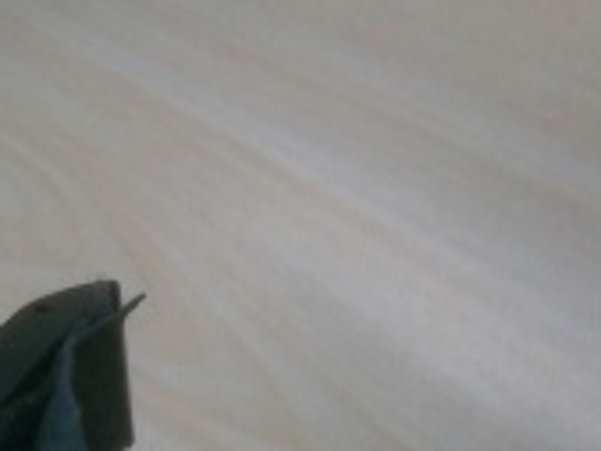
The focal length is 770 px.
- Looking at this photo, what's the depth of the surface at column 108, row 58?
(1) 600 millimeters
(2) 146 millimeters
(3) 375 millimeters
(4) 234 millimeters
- 4
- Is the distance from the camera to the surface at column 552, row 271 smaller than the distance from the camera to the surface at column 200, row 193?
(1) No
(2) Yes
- 2
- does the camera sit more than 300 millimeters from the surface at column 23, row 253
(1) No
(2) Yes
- 1
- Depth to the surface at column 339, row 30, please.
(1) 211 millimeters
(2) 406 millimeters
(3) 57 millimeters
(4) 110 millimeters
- 1
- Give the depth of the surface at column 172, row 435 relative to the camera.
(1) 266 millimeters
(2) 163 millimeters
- 2
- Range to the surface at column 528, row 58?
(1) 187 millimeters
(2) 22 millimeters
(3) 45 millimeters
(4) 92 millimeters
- 1
